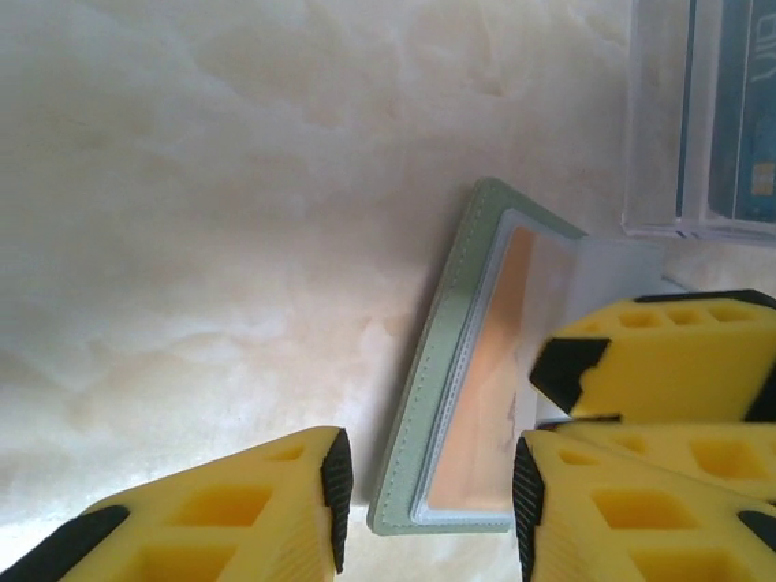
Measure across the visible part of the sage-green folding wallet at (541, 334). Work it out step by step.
Actual span ≈ 10.6 cm
Edges: (475, 532), (578, 228)
Apparent span = √((578 − 475)² + (532 − 228)²) = 321 px
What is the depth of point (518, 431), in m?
0.175
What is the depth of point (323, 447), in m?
0.081
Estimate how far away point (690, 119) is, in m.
0.224
